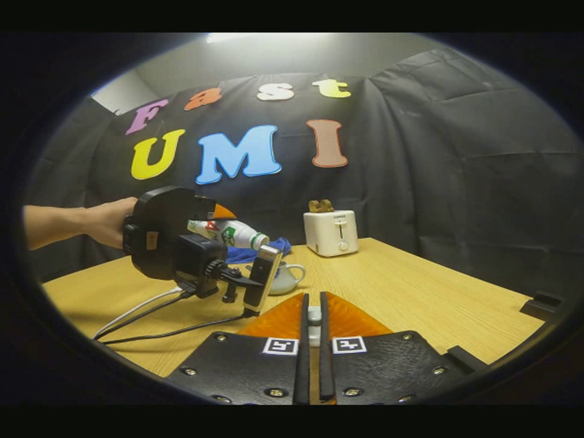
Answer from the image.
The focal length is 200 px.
Input: The spot at (405,346) and the spot at (414,319): which of them is farther from the lens?
A) the spot at (414,319)
B) the spot at (405,346)
Output: A
Input: the depth at the spot at (396,210)?
A) 72.5 cm
B) 164.7 cm
C) 248.3 cm
D) 109.3 cm
Output: A
Input: Distance between the spot at (396,210) and the spot at (182,118) please
A) 118.4 cm
B) 70.8 cm
C) 198.1 cm
Output: A
Input: distance camera the spot at (340,173)
A) 79.1 cm
B) 145.9 cm
Output: A
Input: How much distance separates the camera from the spot at (376,142)?
A) 76.1 cm
B) 119.2 cm
Output: A
Input: Nearer to camera: the spot at (182,118), or the spot at (246,345)?
A) the spot at (182,118)
B) the spot at (246,345)
Output: B
